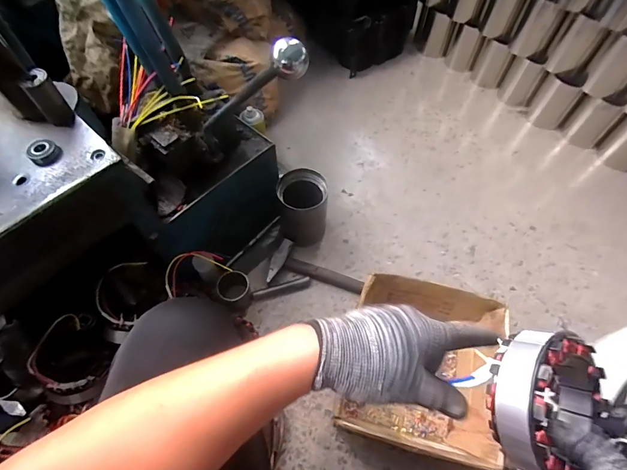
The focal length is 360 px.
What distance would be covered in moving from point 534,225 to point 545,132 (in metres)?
0.395

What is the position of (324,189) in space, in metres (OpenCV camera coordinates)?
(0.026, -0.106, 0.854)

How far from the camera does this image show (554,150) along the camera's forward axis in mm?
1183

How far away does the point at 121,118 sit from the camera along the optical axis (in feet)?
2.188

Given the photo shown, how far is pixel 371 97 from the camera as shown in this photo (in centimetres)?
127.6

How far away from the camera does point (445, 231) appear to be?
980mm

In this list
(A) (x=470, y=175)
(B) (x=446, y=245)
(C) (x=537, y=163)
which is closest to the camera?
(B) (x=446, y=245)

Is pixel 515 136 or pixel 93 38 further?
pixel 515 136

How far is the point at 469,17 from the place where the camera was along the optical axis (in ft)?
3.916

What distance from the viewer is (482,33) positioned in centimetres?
119.4

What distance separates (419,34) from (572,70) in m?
0.536

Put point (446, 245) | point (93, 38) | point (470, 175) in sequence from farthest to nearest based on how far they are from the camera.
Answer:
1. point (470, 175)
2. point (446, 245)
3. point (93, 38)

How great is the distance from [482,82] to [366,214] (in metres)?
0.736

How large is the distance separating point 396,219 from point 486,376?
0.723 meters

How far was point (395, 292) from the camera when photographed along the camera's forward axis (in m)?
0.797

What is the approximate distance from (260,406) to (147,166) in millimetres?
593

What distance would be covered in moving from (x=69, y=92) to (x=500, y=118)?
127.2cm

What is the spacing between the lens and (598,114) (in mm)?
1063

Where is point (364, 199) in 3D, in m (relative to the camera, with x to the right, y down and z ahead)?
(0.143, -0.099, 1.029)

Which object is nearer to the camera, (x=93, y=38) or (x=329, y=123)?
(x=93, y=38)

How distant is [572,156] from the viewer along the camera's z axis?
1.158 m

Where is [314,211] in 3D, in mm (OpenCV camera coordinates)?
(4, -58, 906)

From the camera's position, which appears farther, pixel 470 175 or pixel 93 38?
pixel 470 175
